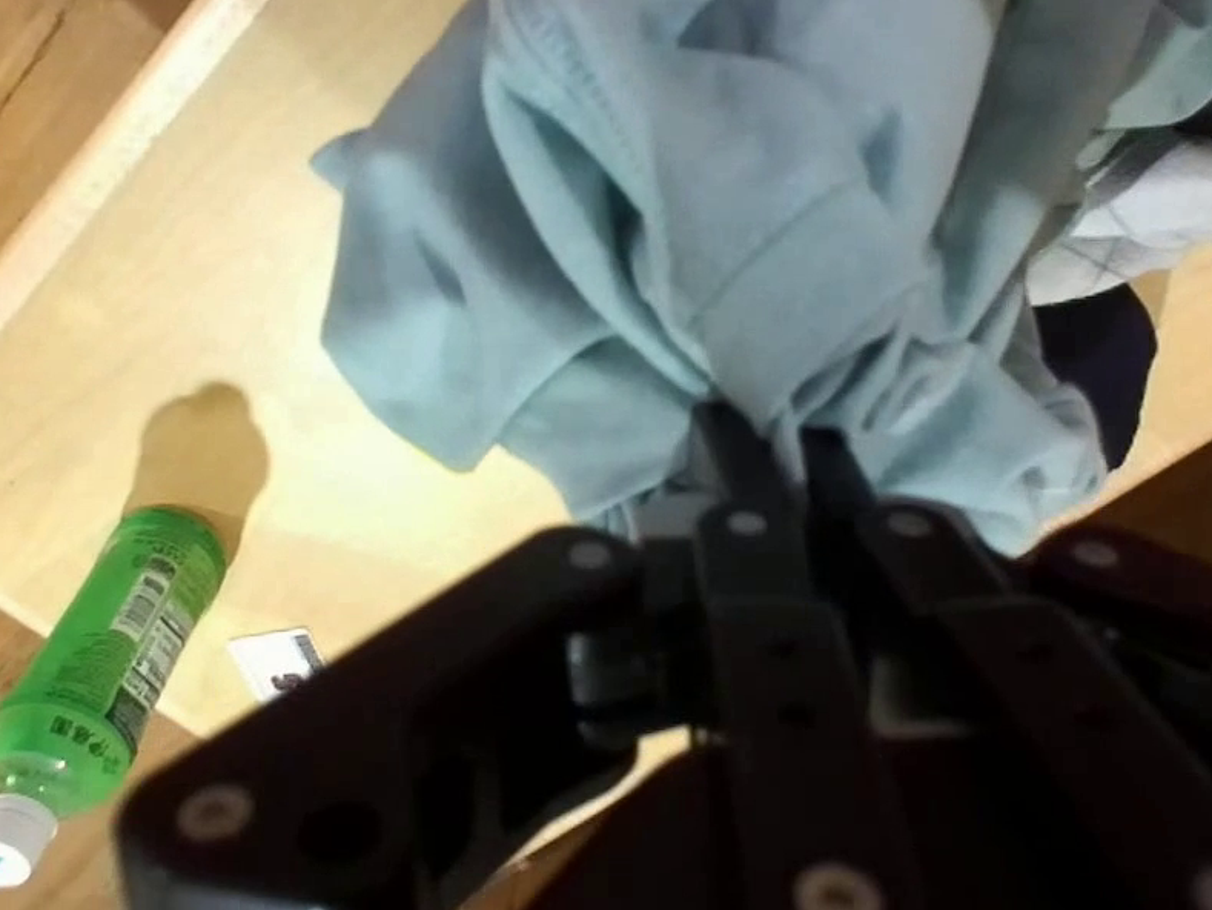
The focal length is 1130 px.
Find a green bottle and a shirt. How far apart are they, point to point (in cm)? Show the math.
Green bottle: at (106, 670), depth ≈ 53.6 cm
Shirt: at (774, 169), depth ≈ 15.6 cm
Difference in the image plane ≈ 30.0 cm
Depth difference = 53.6 − 15.6 = 38.0 cm
Straight-line distance = √(difference in the image plane² + depth difference²) = √(30.0² + 38.0²) = 48.4 cm
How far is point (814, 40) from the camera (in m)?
0.164
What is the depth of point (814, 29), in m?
0.164
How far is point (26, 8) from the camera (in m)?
1.074
